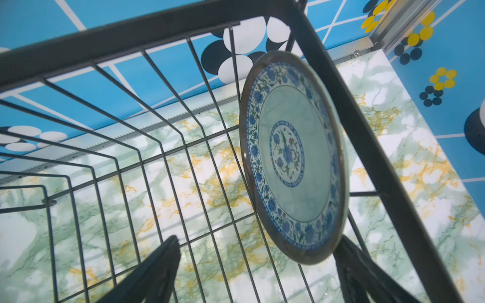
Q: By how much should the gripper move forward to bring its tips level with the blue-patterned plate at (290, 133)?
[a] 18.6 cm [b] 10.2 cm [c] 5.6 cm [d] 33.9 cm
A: c
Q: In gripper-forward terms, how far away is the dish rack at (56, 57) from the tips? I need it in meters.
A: 0.021 m
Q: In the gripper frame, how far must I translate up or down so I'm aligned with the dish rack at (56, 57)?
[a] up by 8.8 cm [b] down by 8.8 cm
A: a
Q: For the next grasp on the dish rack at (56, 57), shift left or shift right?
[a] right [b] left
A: b
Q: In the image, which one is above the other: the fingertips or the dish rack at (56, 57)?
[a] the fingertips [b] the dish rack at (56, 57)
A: b
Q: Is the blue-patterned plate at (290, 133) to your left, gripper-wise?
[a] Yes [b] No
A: b
